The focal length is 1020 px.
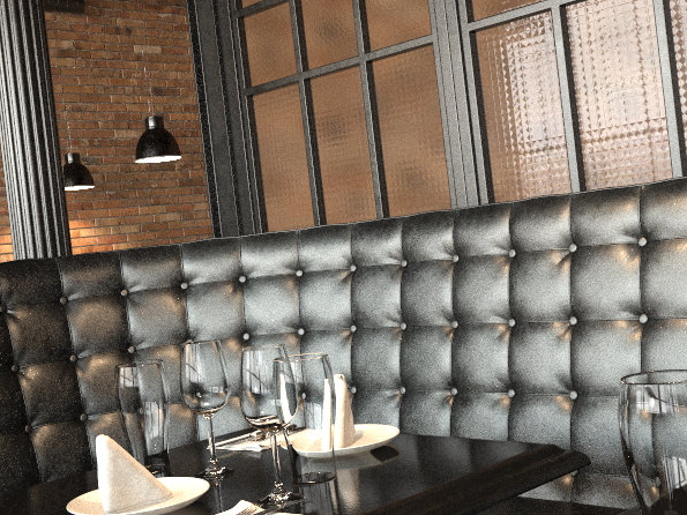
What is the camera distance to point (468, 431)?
2.60 metres

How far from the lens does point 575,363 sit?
2.40 m

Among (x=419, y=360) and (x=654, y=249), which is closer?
(x=654, y=249)

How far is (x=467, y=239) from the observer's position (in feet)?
8.75

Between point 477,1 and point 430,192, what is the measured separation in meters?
0.62

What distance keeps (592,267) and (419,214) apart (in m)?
0.58

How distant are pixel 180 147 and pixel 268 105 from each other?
5163 millimetres

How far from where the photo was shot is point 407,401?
276 cm

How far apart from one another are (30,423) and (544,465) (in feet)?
5.47

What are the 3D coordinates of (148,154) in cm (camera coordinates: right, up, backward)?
(-116, 62, -608)

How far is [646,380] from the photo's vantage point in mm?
1176

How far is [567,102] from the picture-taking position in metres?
2.93

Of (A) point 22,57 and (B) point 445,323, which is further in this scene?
(A) point 22,57

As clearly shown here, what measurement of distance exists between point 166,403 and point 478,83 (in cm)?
165

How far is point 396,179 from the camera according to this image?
3436 mm

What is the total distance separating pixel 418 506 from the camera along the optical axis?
1.54 m

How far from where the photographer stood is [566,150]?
2.97 meters

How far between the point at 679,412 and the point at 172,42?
827 cm

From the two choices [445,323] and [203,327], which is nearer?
[445,323]

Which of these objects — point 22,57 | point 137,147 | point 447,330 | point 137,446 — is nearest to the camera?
point 137,446

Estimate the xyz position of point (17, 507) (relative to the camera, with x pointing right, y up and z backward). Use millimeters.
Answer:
(-567, -435, -1774)

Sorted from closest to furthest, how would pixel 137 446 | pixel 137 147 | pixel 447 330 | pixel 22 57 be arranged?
pixel 137 446 < pixel 447 330 < pixel 22 57 < pixel 137 147

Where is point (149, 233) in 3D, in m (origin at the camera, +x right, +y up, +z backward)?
(-1.63, 0.20, -8.58)
